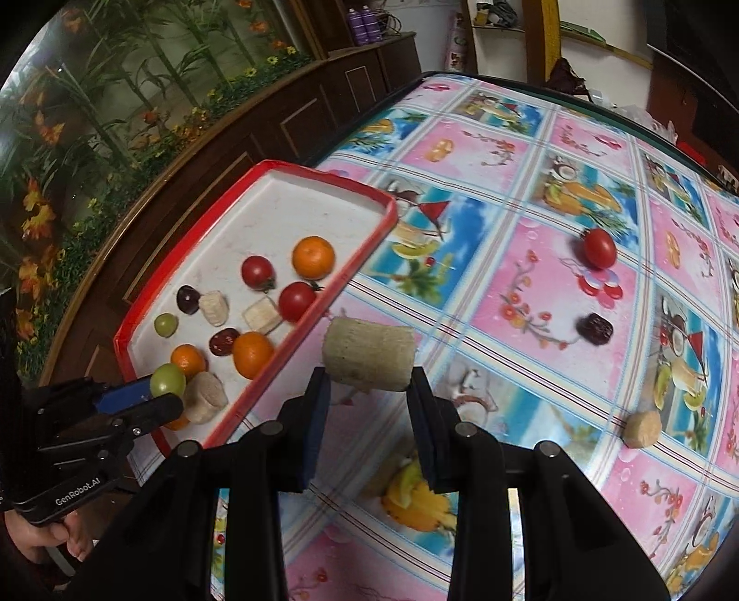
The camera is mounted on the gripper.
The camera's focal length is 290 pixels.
- How much distance separates the camera from the counter located at (508,287)?
(A) 39 centimetres
(B) 78 centimetres
(C) 20 centimetres
- (C) 20 centimetres
- Camera-to-cherry tomato located at (599,248) range?
(A) 35 centimetres
(B) 8 centimetres
(C) 16 centimetres
- (C) 16 centimetres
- Please report the distance between the lens and the dark date located at (595,328).
(A) 29 centimetres
(B) 15 centimetres
(C) 57 centimetres
- (B) 15 centimetres
